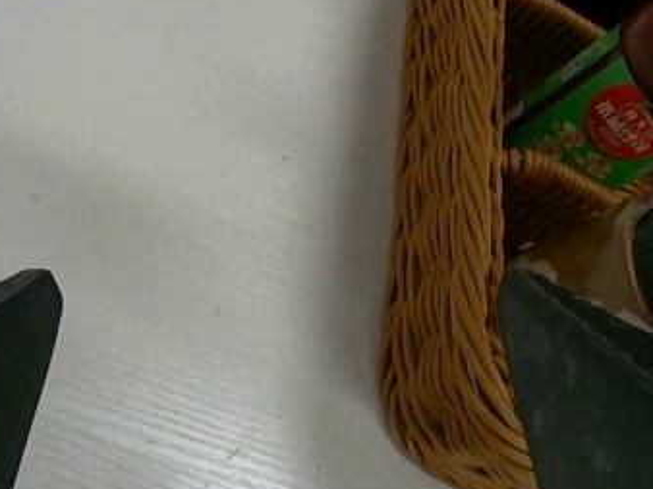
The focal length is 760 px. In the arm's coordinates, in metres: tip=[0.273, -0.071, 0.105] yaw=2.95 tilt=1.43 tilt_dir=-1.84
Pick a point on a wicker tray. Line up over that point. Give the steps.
Wicker tray: pixel (478, 201)
Where the gripper would land: (127, 403)
Error right in the image ≈ 0.087 m
Error up in the image ≈ 0.061 m
Image right, in the arm's axes = (cos(yaw), sin(yaw)) = (cos(2.95), sin(2.95)) = (-0.982, 0.190)
Image up, in the arm's axes = (-sin(yaw), cos(yaw)) = (-0.190, -0.982)
Move = error right · image right + error up · image up = 0.087 · (-0.982, 0.190) + 0.061 · (-0.190, -0.982) = (-0.097, -0.043) m
New position = tip + move = (0.273, -0.071) + (-0.097, -0.043) = (0.176, -0.114) m
Length of the move = √((-0.097)² + (-0.043)²) = 0.106 m
Lined up before moving (within 0.02 m)? 0.106 ≥ 0.02, so no
